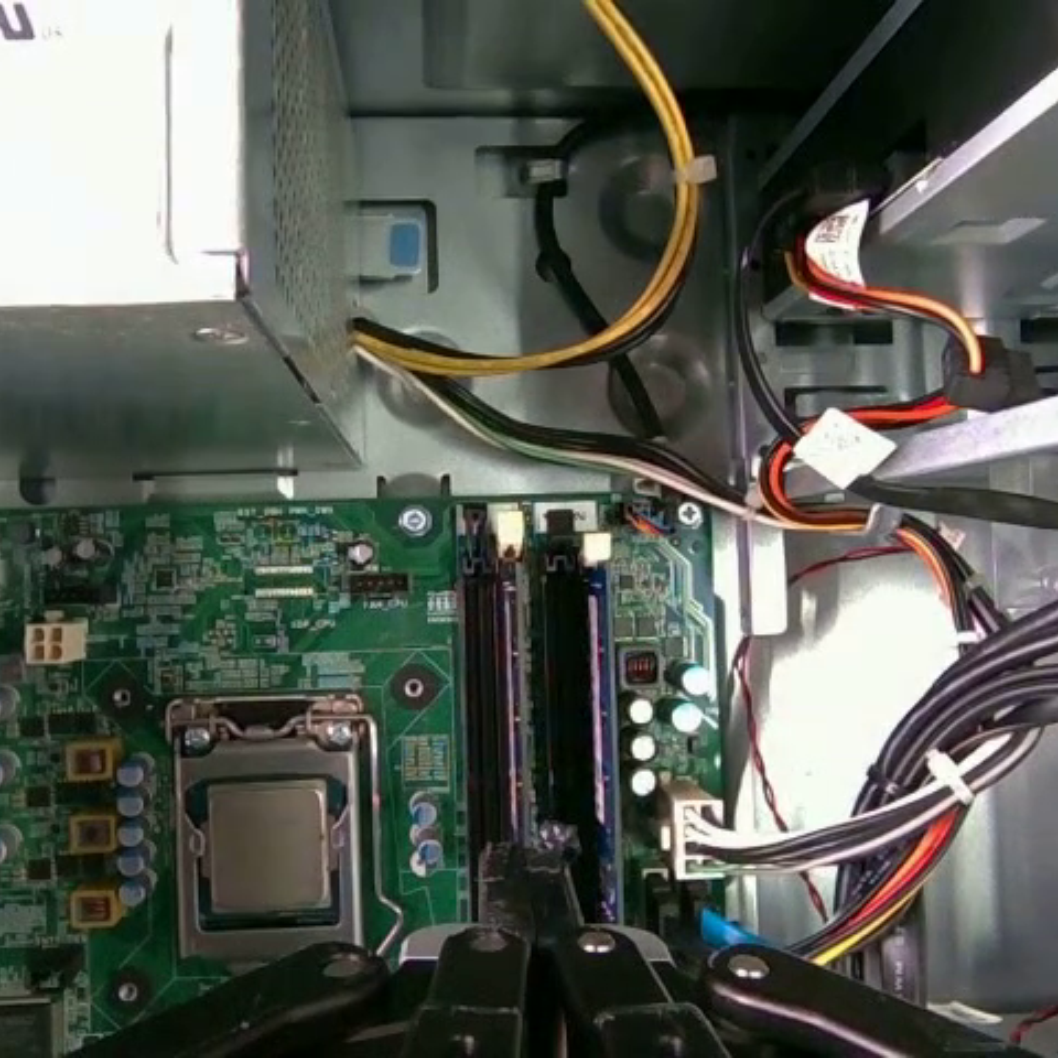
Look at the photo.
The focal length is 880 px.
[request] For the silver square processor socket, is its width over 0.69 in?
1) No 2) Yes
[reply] 2)
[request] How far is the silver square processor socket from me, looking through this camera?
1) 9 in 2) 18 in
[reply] 1)
